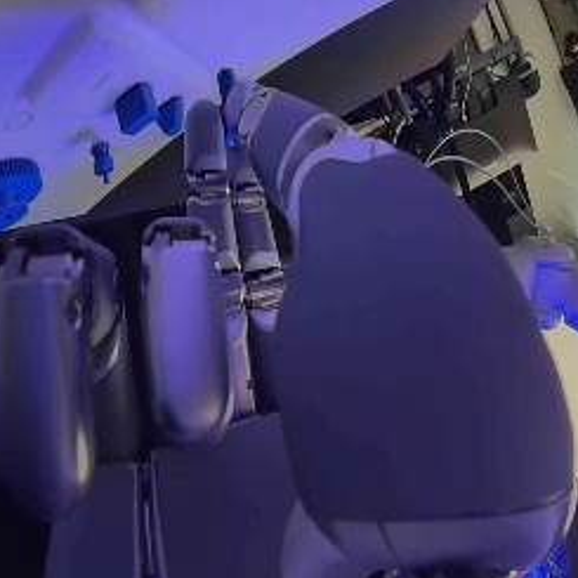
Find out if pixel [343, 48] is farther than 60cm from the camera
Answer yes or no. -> No
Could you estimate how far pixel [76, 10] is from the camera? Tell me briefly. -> From where the picture was taken, pixel [76, 10] is about 9.0cm away.
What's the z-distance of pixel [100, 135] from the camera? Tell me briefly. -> Looking through the camera, pixel [100, 135] is about 18.6cm away.
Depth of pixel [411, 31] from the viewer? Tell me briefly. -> Measured from the camera, pixel [411, 31] is 31.5cm away.
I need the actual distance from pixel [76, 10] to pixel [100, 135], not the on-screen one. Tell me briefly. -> The Euclidean distance from pixel [76, 10] to pixel [100, 135] measures 10.5cm.
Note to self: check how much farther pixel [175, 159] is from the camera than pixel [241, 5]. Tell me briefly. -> From the viewpoint, pixel [175, 159] is farther than pixel [241, 5] by approximately 19.3cm.
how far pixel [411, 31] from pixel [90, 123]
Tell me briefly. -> As the crow flies, pixel [411, 31] to pixel [90, 123] is 35.7cm.
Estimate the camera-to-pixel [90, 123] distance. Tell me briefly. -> Measured from the camera, pixel [90, 123] is 16.8cm away.
